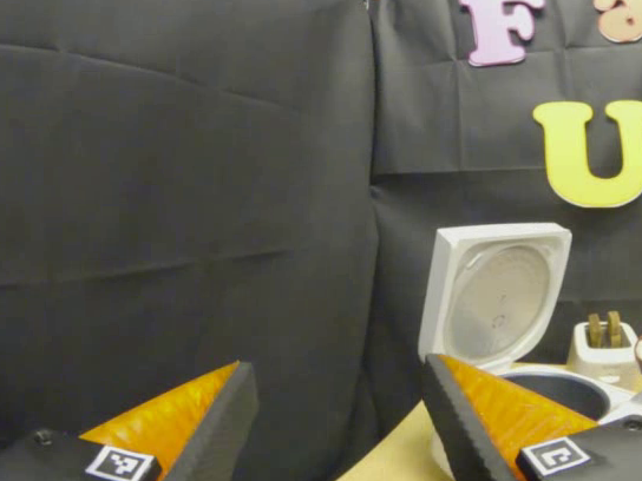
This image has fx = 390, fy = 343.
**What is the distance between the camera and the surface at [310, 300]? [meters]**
1.032 m

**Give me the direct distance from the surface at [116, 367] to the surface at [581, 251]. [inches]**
44.4 in

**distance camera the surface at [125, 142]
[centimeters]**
59.5 cm

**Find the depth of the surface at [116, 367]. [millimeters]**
598 mm

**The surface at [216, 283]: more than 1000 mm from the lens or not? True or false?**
false

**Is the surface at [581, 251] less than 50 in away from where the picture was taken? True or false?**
true

